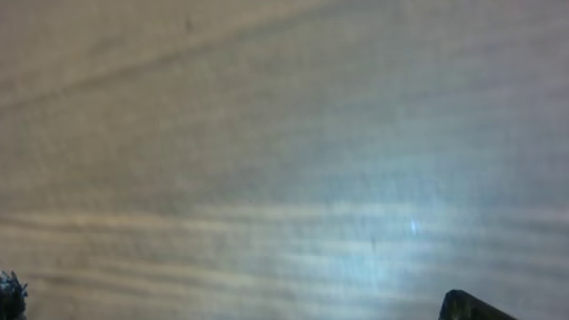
Distance of the surface at column 313, row 20 relative to the surface at column 257, row 15? (Unit: centimeters) No need to be exact. Reply in plain English.
Answer: ~4 cm
The surface at column 196, row 89 farther than the surface at column 516, row 191 by? (Unit: centimeters) No need to be exact. Reply in plain English.
Answer: Looks like 5 cm.
how far is the surface at column 516, row 191 from the surface at column 196, row 89 in real life
(Unit: centimeters) No need to be exact. Reply in plain English.
Answer: I get 17 cm.
How far away from the viewer does the surface at column 453, row 33 sit? (Unit: centimeters) No need to be exact. Reply in plain English.
Answer: The camera is 23 cm from the surface at column 453, row 33.
